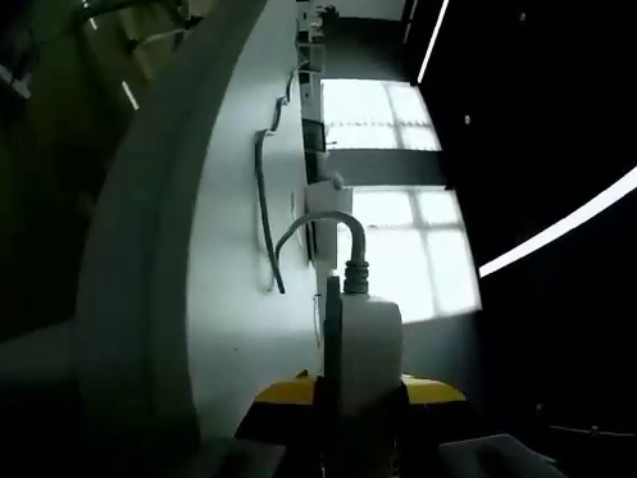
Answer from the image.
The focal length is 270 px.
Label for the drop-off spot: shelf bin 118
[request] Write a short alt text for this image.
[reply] A gripper and a white corded object beside a pale table in a dim room.
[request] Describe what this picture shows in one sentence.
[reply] A sideways view from a gripper with yellow parts shows a white object with a grey cable in front of a pale tabletop, with bright windows and a dark ceiling beyond.
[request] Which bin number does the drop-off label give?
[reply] Bin 118
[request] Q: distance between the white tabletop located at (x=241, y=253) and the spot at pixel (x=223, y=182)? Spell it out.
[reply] Sixty-four millimetres
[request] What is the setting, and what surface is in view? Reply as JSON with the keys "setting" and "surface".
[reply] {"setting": "dim indoor room with bright windows", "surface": "white tabletop"}
